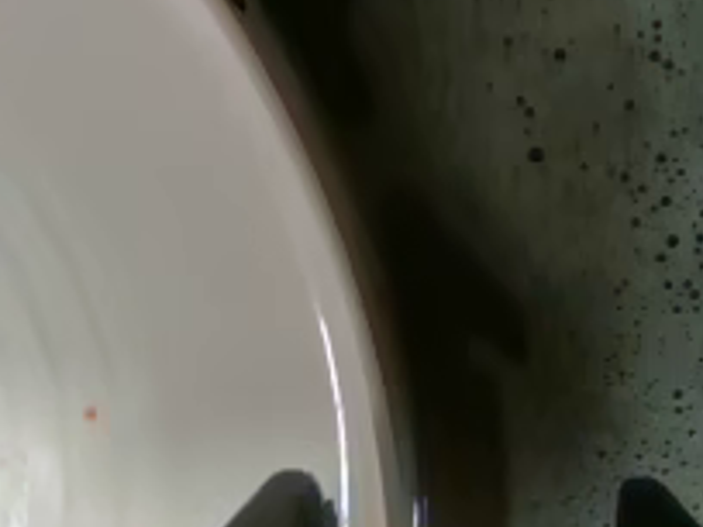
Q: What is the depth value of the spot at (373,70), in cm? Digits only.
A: 11.6
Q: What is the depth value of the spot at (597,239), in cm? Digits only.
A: 11.0
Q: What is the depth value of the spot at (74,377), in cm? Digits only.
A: 13.6
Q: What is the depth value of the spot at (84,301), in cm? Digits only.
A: 13.3
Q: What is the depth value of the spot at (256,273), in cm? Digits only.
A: 12.3
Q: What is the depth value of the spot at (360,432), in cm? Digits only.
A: 12.0
